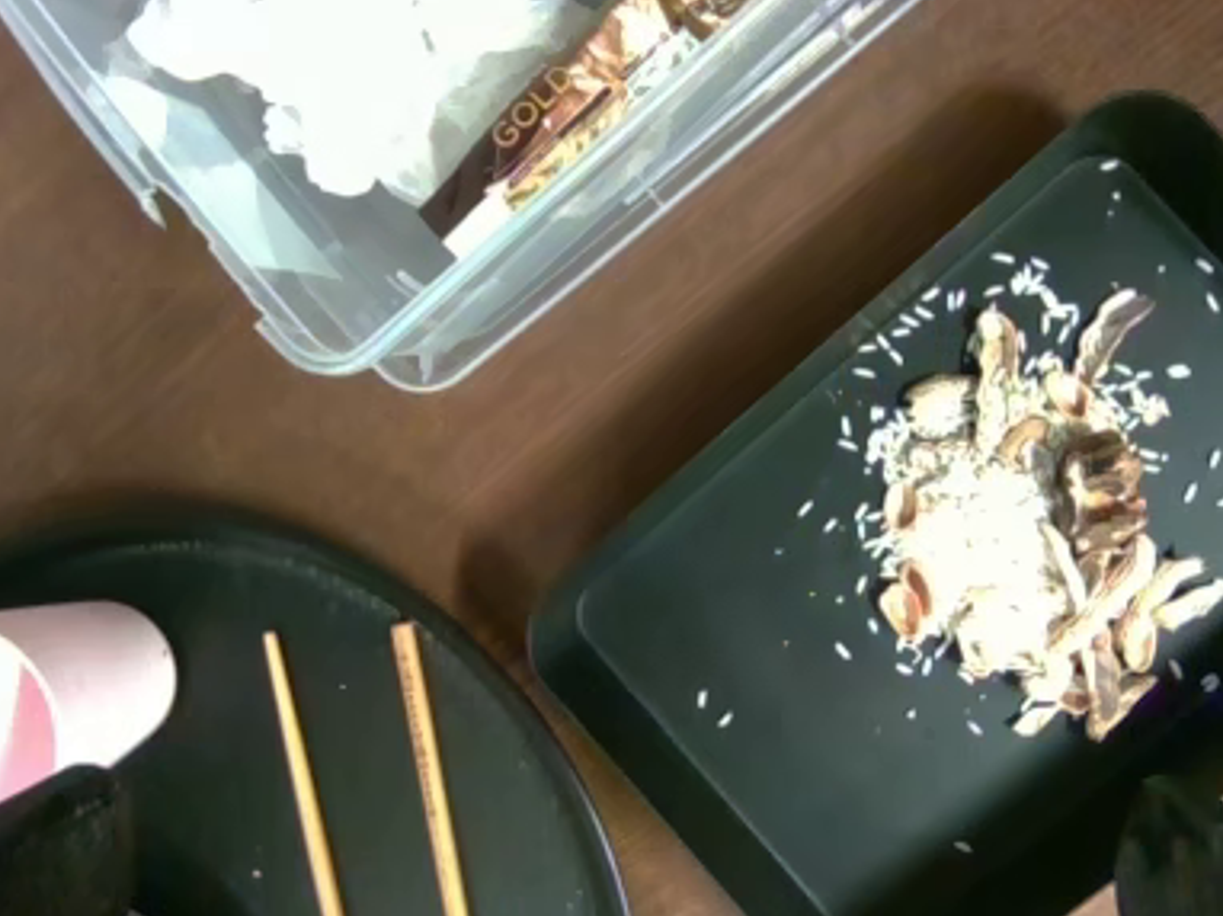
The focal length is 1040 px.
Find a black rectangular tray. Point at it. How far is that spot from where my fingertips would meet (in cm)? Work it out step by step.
Where the fingertips would meet: pixel (616, 827), depth ≈ 9.5 cm
Black rectangular tray: pixel (901, 831), depth ≈ 36.9 cm
Forward = object depth − fingertip depth = 36.9 − 9.5 = 27.4 cm
Right of the fingertips ≈ 10.1 cm
Down from the fingertips ≈ 10.2 cm
Total distance = √(forward² + right² + down²) = √(27.4² + 10.1² + 10.2²) = 30.9 cm
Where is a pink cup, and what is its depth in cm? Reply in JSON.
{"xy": [11, 693], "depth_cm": 35.1}
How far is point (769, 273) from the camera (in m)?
0.371
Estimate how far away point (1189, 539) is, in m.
0.350
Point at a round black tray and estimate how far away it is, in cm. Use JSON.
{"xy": [225, 578], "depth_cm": 39.9}
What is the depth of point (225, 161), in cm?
35.1
